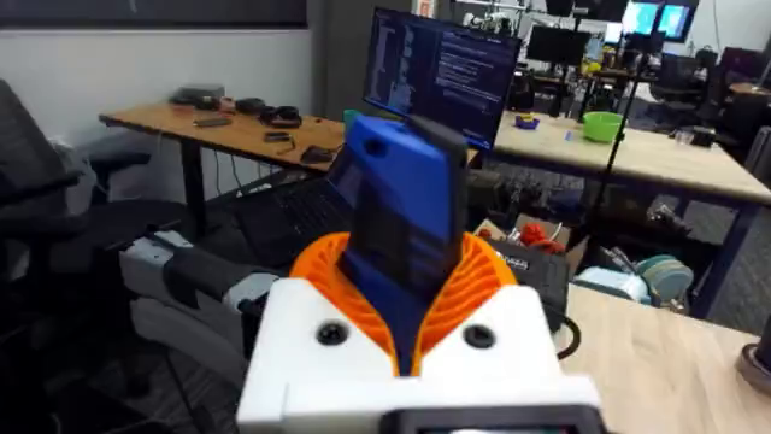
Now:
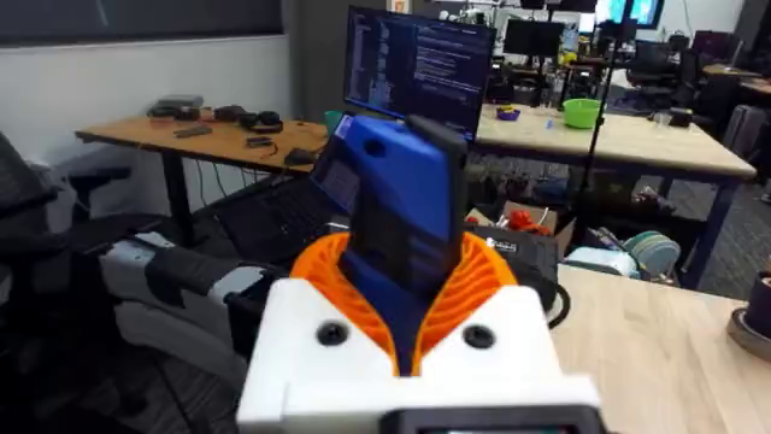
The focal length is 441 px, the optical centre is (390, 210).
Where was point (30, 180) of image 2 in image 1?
[53, 160]
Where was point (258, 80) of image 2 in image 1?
[279, 73]
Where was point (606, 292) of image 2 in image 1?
[615, 316]
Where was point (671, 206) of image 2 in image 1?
[687, 227]
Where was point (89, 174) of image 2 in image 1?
[110, 157]
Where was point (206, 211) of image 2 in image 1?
[220, 201]
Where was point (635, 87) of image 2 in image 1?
[658, 101]
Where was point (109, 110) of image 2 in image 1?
[132, 95]
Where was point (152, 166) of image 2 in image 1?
[171, 154]
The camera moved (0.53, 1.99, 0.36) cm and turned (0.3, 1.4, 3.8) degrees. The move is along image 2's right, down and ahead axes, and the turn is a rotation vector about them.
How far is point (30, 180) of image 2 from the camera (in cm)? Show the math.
In image 1: (53, 160)
Lens distortion: small
With the camera's turn undone = (53, 160) rotated by (-0.3, -1.4, -3.8) degrees = (33, 185)
Parallax in y = 185 - 180 = 5 px, too small to triangulate
Estimated depth ≈ 166.6 cm
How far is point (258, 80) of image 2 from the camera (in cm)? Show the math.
In image 1: (279, 73)
Lens distortion: small
With the camera's turn undone = (279, 73) rotated by (-0.3, -1.4, -3.8) degrees = (259, 83)
Parallax in y = 83 - 80 = 3 px, too small to triangulate
Estimated depth ≈ 313.9 cm
